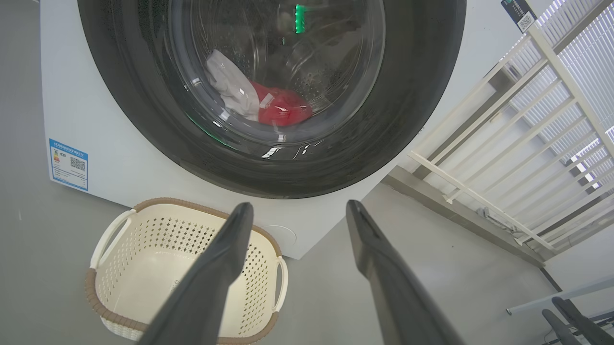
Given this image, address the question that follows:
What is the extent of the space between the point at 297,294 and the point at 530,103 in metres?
1.53

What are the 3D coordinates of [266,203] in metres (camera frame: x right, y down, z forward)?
(-0.090, 0.045, 0.512)

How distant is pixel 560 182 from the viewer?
4.808 feet

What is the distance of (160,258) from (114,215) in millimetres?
129

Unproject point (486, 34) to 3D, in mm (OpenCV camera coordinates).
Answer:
(244, -205, 305)

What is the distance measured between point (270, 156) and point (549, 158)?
182.3 centimetres

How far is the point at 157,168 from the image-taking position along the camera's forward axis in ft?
1.40

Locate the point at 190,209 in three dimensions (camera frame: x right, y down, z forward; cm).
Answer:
(-23.4, 5.1, 46.1)

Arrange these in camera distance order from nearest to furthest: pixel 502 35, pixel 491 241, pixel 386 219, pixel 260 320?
pixel 502 35 < pixel 260 320 < pixel 386 219 < pixel 491 241

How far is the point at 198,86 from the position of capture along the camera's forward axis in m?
0.37

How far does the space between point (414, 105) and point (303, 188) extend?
225 mm

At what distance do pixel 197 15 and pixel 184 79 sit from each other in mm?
91

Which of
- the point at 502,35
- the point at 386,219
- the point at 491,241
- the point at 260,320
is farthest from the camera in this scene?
the point at 491,241

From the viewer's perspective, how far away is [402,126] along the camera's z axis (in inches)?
14.20

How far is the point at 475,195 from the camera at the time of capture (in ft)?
5.01

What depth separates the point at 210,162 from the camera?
1.341ft

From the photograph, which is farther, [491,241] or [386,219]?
[491,241]

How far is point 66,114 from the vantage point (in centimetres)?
35.3

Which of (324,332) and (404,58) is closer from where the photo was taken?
(404,58)

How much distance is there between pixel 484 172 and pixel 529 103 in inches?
17.81

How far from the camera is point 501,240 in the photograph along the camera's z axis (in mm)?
1623

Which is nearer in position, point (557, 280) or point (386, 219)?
point (386, 219)

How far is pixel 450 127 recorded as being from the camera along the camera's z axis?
1.34 meters
